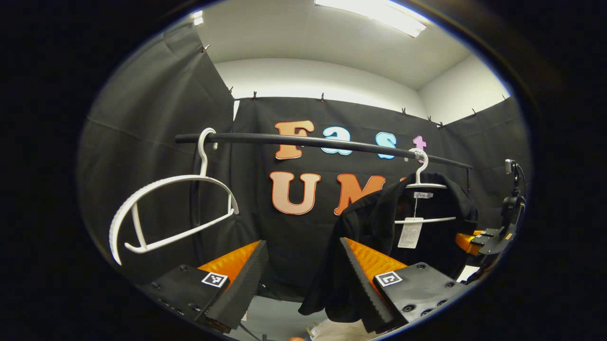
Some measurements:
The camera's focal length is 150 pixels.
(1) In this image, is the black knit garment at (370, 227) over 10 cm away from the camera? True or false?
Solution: True.
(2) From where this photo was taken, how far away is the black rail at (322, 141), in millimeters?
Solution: Approximately 251 mm.
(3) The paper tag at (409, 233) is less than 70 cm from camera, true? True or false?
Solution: True.
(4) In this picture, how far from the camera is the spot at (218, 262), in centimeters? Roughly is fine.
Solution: Approximately 9 cm.
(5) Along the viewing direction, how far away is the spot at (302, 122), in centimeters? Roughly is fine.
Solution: Approximately 103 cm.
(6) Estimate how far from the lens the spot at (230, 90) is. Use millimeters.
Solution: Approximately 895 mm.
